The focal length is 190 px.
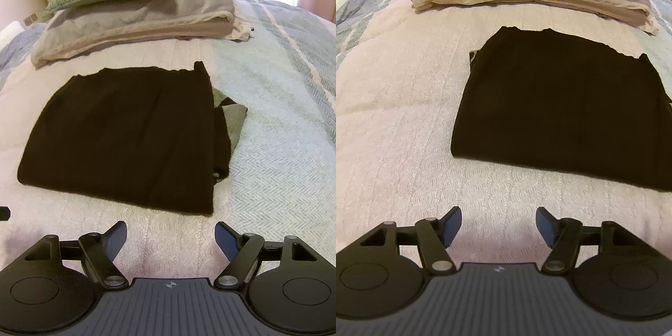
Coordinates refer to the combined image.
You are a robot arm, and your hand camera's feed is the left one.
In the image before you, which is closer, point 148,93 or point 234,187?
point 234,187

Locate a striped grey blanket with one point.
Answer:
[300,155]

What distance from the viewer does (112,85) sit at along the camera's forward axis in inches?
13.89

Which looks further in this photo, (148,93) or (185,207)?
(148,93)

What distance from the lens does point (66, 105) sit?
355 mm

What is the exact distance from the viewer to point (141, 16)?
0.401 meters

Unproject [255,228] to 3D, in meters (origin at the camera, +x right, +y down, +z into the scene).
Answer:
(0.108, 0.073, 0.210)

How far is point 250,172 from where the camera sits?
0.802 ft

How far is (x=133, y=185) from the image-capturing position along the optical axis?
255 millimetres

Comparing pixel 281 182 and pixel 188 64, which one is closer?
pixel 281 182

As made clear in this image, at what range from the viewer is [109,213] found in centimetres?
24.4

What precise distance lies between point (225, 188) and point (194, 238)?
0.076 m

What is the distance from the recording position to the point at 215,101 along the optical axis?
11.92 inches

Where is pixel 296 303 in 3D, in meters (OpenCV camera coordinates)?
(0.040, 0.041, 0.037)

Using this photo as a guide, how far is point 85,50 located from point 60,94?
22.3 cm

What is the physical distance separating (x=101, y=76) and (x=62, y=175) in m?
0.236

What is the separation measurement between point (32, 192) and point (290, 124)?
1.539 feet

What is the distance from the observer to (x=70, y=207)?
257mm
